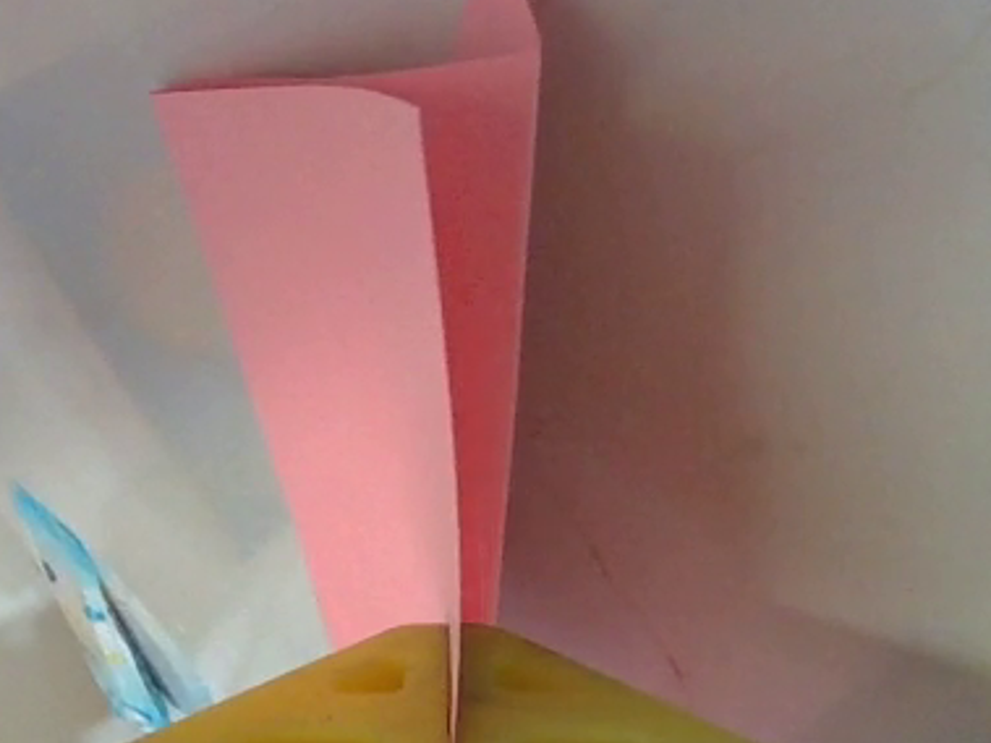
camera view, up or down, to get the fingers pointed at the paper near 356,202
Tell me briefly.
Shift up.
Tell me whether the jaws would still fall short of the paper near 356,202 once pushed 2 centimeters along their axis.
Yes.
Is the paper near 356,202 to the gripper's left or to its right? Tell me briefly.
left
